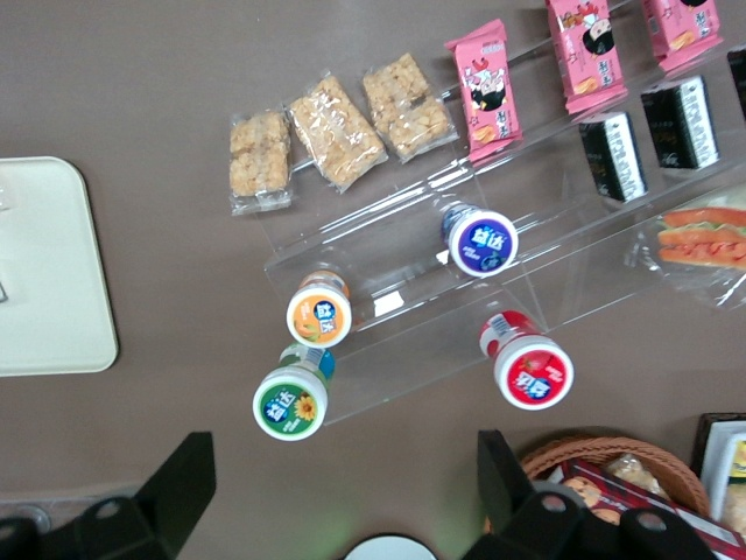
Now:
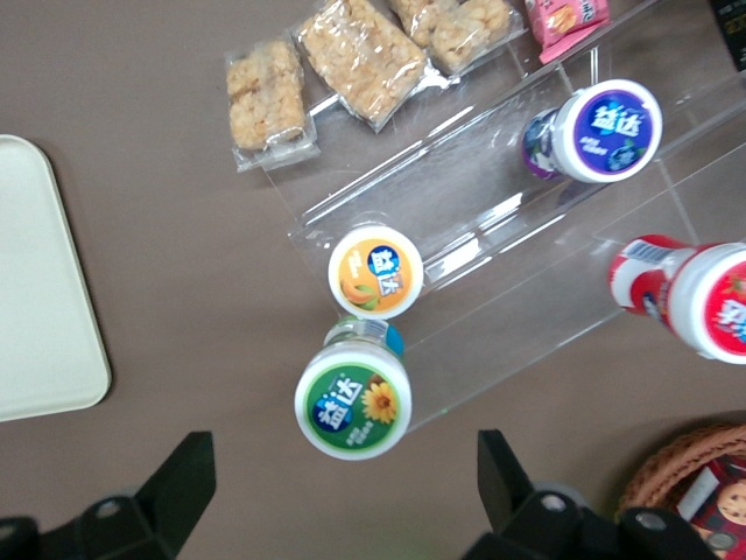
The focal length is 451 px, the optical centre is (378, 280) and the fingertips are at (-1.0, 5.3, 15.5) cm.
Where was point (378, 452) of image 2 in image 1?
[302, 436]
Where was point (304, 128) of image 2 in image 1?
[285, 188]
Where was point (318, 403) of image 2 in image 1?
[267, 404]
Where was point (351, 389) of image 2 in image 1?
[288, 398]
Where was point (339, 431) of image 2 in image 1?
[279, 422]
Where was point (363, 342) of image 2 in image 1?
[301, 368]
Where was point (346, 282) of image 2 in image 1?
[298, 322]
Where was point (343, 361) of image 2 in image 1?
[285, 381]
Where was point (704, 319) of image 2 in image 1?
[507, 381]
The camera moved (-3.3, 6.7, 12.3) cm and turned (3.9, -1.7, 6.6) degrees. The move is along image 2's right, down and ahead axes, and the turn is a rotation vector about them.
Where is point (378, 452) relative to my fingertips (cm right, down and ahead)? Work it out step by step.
Match in image 1: (302, 436)
Lens distortion: small
Corrected for the turn = (302, 436) rotated by (-3.9, 1.7, -6.6) degrees = (334, 478)
Disparity in x = 334 - 378 = -44 px
Pixels from centre = 334 - 378 = -44 px
Depth = (focal length · move right - pixels from centre · move ahead) / disparity = (451 · (-3.3) - (-44) · 12.3) / (-44) = (-1488.3 - (-541.2)) / (-44) = -947.1 / (-44) = 21.5 cm
Right of the camera = (x - centre x) · depth / focal length = (378 - 378) · 21.5 / 451 = 0.0 cm
Down from the camera = (y - centre y) · depth / focal length = (452 - 280) · 21.5 / 451 = 8.2 cm
Offset = (right, down, depth) - fingertips = (0.0, 8.2, 21.5) - (-1.0, 5.3, 15.5) = (1.0, 2.9, 6.0) cm
Between the fingers? no
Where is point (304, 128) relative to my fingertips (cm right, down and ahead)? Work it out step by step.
Match in image 1: (285, 188)
Lens distortion: small
Corrected for the turn = (285, 188) rotated by (-3.9, 1.7, -6.6) degrees = (292, 230)
Disparity in y = 230 - 128 = 102 px
Pixels from centre = 230 - 280 = -50 px
Depth = (focal length · move down - pixels from centre · move ahead) / disparity = (451 · 6.7 - (-50) · 12.3) / 102 = (3021.7 - (-615)) / 102 = 3636.7 / 102 = 35.7 cm
Right of the camera = (x - centre x) · depth / focal length = (304 - 378) · 35.7 / 451 = -5.9 cm
Down from the camera = (y - centre y) · depth / focal length = (128 - 280) · 35.7 / 451 = -12.0 cm
Offset = (right, down, depth) - fingertips = (-5.9, -12.0, 35.7) - (-1.0, 5.3, 15.5) = (-4.9, -17.3, 20.2) cm
Between the fingers? no
